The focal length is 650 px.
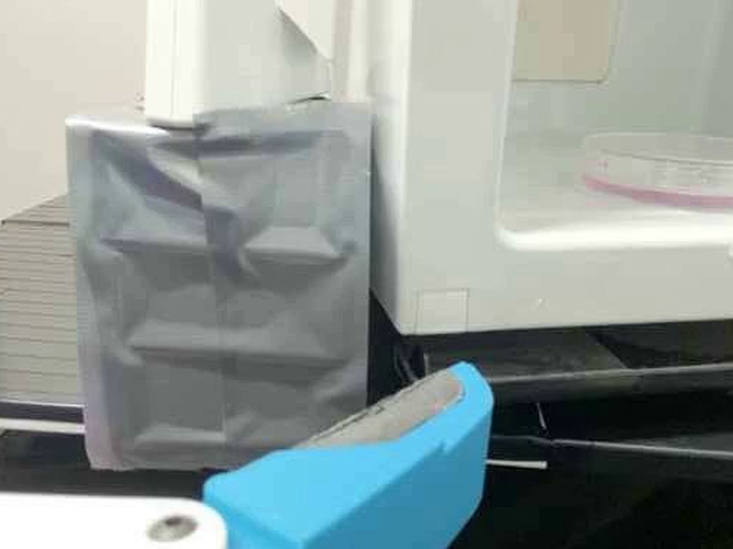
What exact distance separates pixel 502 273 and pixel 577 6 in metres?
0.327

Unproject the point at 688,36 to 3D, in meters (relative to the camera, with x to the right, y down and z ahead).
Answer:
(0.240, -0.177, 0.490)

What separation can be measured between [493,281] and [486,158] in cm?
4.5

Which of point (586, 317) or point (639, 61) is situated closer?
point (586, 317)

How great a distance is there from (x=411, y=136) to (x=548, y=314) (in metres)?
0.086

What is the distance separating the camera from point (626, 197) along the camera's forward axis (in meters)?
0.291

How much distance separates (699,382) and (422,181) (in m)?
0.145

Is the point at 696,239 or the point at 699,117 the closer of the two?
the point at 696,239

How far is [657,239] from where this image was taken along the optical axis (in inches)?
9.61

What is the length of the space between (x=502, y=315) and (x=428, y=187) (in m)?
0.057

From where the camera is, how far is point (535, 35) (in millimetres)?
486

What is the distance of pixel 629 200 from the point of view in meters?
0.288

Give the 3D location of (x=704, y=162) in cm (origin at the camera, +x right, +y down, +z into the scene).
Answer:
(13.8, -4.5, 26.6)

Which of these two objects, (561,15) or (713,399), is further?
(561,15)

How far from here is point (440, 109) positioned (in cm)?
21.7

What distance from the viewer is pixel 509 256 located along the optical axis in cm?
23.6

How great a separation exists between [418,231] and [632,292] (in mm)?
89

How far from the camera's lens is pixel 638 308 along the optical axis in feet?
0.828

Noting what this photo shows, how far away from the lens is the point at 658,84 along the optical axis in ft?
1.642

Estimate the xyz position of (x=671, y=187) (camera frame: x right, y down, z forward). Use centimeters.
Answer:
(12.7, -3.6, 27.3)

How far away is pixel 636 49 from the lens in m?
0.492
